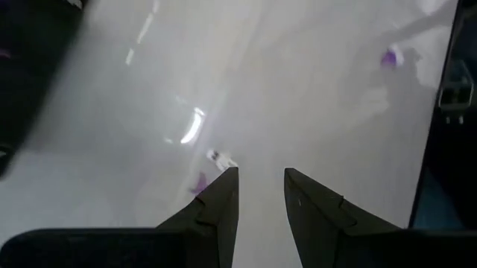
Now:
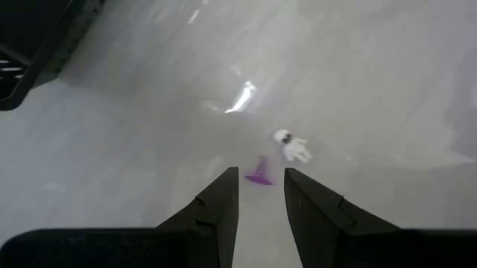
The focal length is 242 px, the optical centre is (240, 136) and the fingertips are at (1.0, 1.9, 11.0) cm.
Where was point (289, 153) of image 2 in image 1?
[222, 166]
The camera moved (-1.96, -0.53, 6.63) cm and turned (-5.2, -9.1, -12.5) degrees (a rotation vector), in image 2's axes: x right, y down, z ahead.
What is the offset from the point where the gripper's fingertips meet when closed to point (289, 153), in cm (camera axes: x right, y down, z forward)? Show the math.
Match in image 1: (222, 166)
Lens distortion: small
Without the rotation = (222, 166) rotated by (5.2, 9.1, 12.5) degrees = (257, 144)
Parallax in x = 257 - 289 = -32 px
Pixels from centre = 257 - 240 = 17 px
Depth = (focal length · move right - pixels from centre · move ahead) / parallax = (242 · (-1.96) - 17 · 6.63) / (-32) = (-474.32 - 112.71) / (-32) = -587.03 / (-32) = 18.3 cm
Right of the camera = (x - centre x) · depth / focal length = (289 - 240) · 18.3 / 242 = 3.7 cm
Down from the camera = (y - centre y) · depth / focal length = (153 - 136) · 18.3 / 242 = 1.3 cm
Offset = (right, down, depth) - fingertips = (3.7, 1.3, 18.3) - (1.0, 1.9, 11.0) = (2.7, -0.6, 7.3) cm
Between the fingers? no
